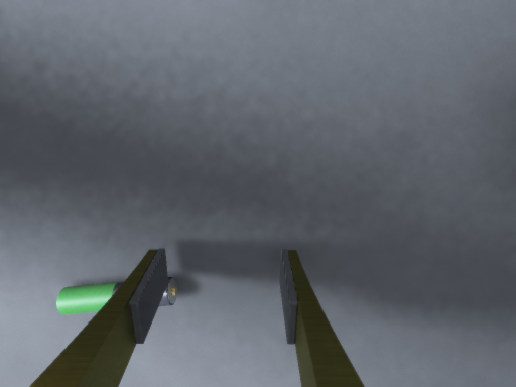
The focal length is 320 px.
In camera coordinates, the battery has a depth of 12.0 centimetres.
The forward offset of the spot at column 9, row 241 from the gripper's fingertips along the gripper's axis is 1.0 centimetres.
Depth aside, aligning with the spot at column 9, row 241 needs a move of 8.3 centimetres left and 0.5 centimetres up.
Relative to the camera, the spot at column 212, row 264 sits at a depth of 12.3 centimetres.
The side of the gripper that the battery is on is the left.
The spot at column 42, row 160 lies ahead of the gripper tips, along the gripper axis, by 0.7 centimetres.
